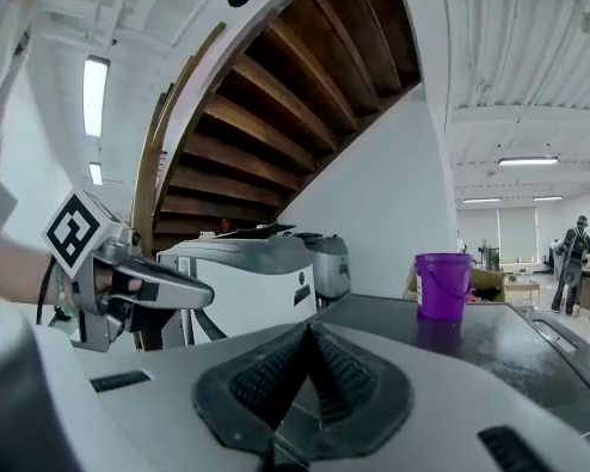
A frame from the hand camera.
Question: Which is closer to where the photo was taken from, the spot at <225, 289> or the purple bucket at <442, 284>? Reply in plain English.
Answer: The purple bucket at <442, 284> sits closer.

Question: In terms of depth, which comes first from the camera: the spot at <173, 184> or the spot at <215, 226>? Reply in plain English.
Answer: The spot at <173, 184> is in front.

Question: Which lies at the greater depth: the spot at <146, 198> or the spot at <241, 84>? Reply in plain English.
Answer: Looks like the spot at <146, 198>.

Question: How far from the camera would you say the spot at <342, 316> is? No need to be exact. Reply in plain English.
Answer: Close to 0.49 metres.

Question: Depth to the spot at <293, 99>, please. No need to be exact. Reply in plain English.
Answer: The spot at <293, 99> sits about 1.10 metres away.

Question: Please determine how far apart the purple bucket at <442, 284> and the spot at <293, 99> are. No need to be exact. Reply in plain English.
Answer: My estimate is 1.37 metres.

